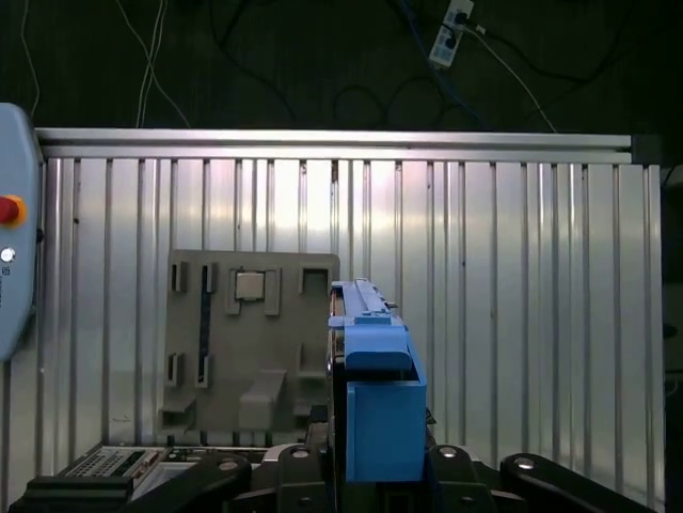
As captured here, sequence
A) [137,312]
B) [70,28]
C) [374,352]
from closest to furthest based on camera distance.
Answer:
[374,352] → [137,312] → [70,28]

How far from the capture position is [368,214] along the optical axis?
20.91 inches

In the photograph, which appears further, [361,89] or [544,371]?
[361,89]

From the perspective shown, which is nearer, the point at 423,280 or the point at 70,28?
the point at 423,280

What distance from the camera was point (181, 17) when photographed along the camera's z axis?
4.478 feet

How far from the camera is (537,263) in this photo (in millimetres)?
534

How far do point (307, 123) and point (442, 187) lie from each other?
3.072 feet

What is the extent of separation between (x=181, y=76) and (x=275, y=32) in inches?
13.25

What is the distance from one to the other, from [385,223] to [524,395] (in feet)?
0.91

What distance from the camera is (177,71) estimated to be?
4.465ft

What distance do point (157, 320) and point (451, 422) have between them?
38.5 cm

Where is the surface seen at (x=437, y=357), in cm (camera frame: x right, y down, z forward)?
(12.2, 11.9, 52.7)

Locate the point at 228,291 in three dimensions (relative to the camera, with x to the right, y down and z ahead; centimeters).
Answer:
(-13.1, 3.5, 50.4)

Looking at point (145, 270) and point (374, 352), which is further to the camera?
point (145, 270)

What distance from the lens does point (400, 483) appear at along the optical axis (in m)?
0.12

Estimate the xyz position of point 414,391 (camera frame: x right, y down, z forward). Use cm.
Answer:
(2.0, 3.4, 11.2)

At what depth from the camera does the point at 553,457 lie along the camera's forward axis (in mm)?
527

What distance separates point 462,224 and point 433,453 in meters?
0.45

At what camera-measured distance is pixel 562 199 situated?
53.8 centimetres

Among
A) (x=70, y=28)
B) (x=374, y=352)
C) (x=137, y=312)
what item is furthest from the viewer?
(x=70, y=28)

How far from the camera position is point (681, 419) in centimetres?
131.2

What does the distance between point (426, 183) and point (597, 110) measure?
4.007 ft

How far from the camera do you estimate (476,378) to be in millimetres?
528
